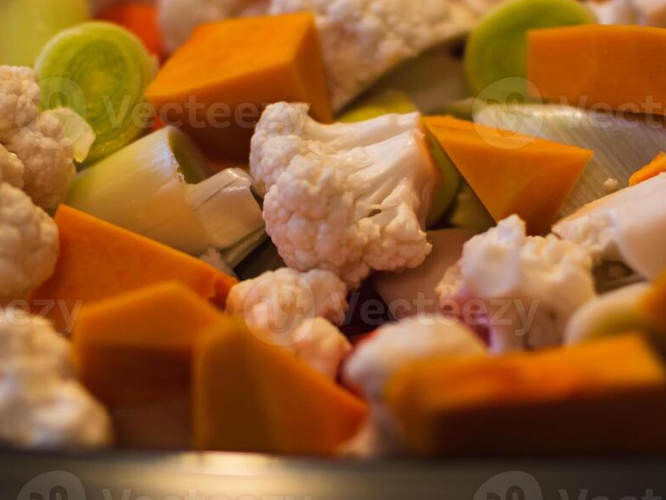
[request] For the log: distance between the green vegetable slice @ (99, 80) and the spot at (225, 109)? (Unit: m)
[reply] 0.032 m
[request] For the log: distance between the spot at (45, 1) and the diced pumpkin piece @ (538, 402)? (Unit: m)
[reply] 0.177 m
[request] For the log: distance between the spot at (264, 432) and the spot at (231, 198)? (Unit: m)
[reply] 0.068 m
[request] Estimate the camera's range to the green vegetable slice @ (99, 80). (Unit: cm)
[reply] 32.0 cm
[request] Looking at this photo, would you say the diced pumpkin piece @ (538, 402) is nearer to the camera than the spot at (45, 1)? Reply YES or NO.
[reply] YES
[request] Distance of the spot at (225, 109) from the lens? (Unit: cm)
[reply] 31.3 cm
